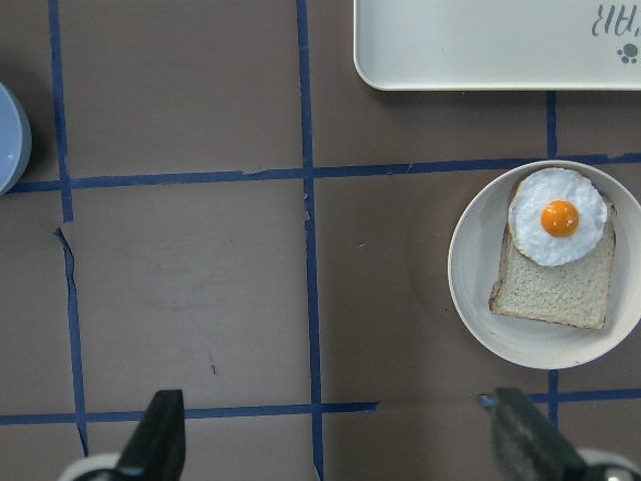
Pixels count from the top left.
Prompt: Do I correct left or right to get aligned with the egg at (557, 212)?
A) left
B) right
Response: B

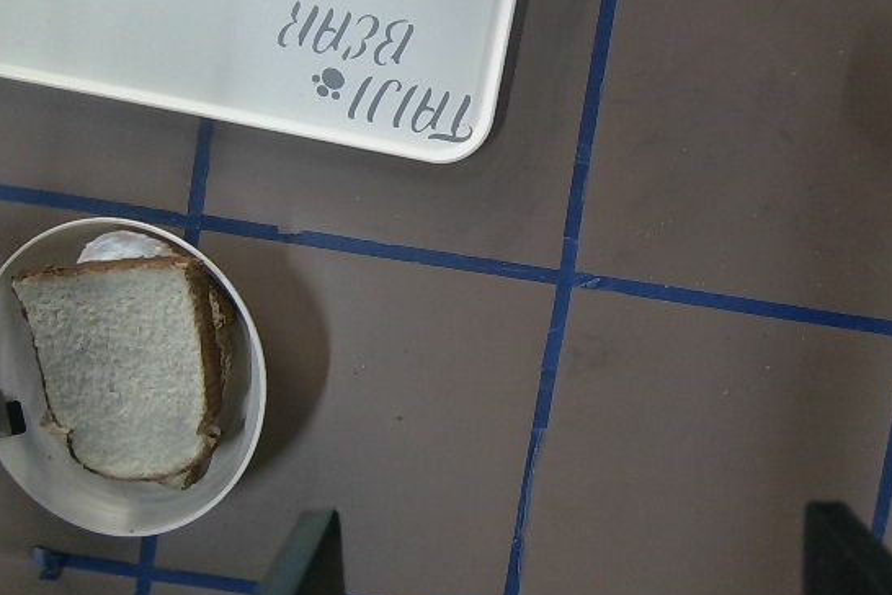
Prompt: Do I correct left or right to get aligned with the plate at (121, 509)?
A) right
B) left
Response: B

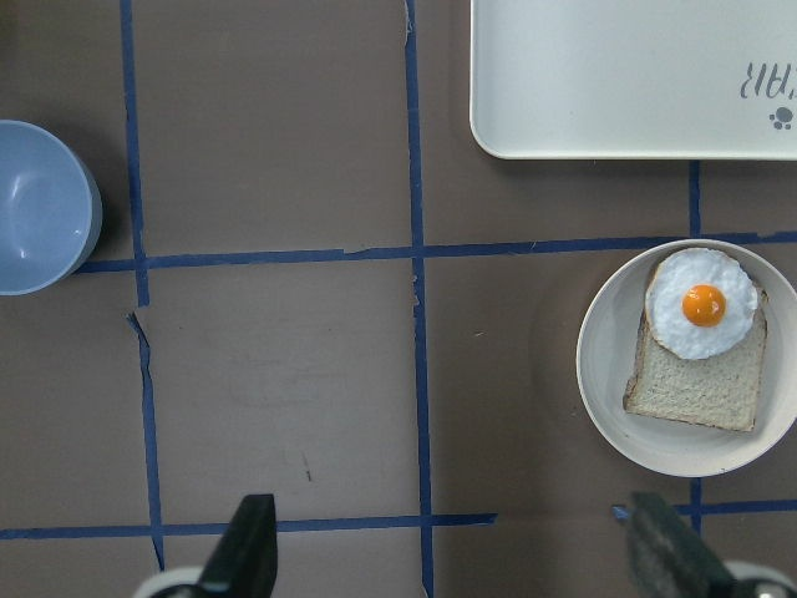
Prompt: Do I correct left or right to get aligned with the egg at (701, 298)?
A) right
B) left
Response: A

